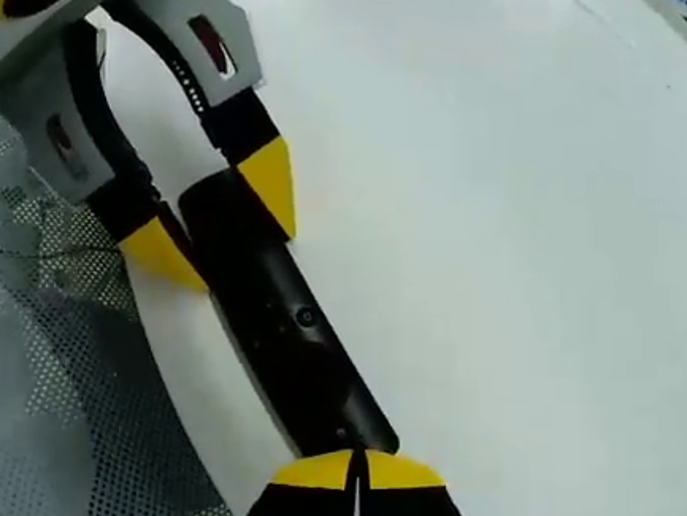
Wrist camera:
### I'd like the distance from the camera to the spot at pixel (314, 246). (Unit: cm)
approximately 15.5 cm

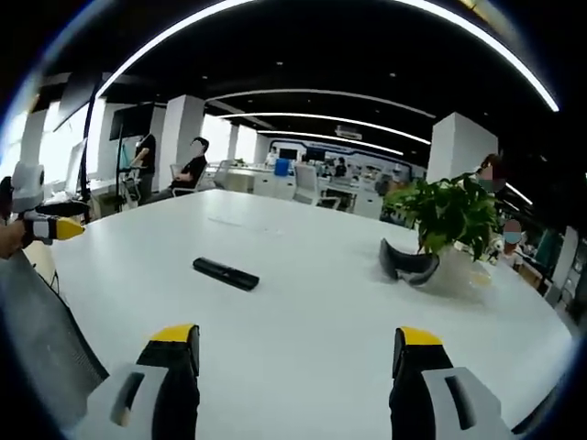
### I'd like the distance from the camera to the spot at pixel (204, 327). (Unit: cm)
approximately 23.3 cm

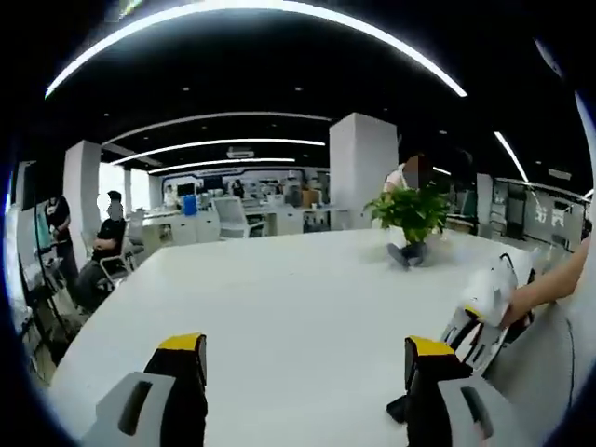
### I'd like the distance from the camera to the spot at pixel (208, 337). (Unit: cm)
approximately 32.5 cm

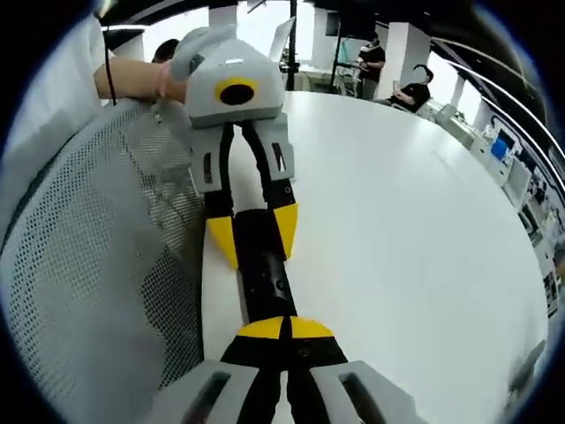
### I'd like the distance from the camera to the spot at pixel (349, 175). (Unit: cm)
approximately 26.5 cm

